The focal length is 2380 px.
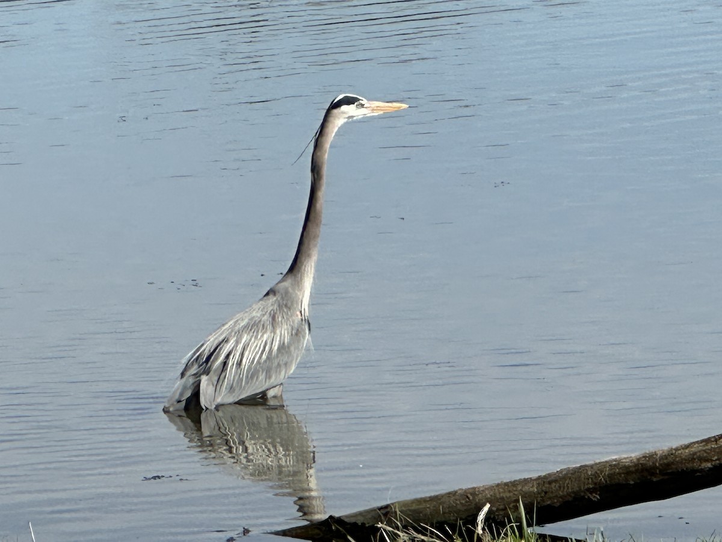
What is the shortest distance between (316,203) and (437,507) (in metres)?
6.82

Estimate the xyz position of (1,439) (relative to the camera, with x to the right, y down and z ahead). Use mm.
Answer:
(-1967, 920, 13031)

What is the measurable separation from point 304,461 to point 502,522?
394cm

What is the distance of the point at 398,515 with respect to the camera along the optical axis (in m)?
8.49

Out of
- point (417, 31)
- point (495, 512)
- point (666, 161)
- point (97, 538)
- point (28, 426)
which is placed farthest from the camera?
point (417, 31)

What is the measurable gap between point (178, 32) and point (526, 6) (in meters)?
5.68

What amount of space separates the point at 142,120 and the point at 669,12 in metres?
11.2

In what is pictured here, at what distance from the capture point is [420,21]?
126 ft

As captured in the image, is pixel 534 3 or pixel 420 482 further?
pixel 534 3

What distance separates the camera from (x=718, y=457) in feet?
24.7

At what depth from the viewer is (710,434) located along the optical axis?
1192 cm

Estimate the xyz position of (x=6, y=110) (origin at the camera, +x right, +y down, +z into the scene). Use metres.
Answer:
(-4.42, -2.00, 29.66)

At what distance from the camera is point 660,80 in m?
27.4

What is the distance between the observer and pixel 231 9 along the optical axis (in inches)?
1670

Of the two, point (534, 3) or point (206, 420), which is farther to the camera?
point (534, 3)

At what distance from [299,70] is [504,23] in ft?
16.8

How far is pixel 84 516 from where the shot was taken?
10953 millimetres

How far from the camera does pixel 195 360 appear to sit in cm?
1428

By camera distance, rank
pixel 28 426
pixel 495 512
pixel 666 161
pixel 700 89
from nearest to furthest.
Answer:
pixel 495 512, pixel 28 426, pixel 666 161, pixel 700 89

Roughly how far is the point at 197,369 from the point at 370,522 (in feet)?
18.3

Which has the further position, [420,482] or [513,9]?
[513,9]

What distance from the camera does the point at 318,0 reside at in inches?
1724

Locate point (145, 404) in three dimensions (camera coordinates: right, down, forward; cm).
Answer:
(-127, 79, 1410)
